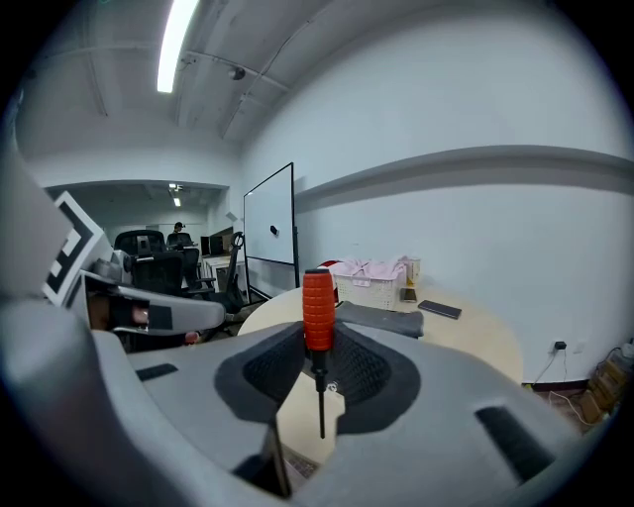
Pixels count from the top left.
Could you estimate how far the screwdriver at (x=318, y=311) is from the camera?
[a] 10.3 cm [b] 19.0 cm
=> a
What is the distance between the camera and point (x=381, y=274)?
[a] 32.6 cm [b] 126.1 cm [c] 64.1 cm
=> c
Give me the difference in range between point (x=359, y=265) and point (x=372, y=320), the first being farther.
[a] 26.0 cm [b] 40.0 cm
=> b
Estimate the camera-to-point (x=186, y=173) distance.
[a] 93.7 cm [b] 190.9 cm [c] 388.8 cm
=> b
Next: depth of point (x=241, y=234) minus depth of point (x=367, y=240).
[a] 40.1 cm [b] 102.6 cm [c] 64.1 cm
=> a
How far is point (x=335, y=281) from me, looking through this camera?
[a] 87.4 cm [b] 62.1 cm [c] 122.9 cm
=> b
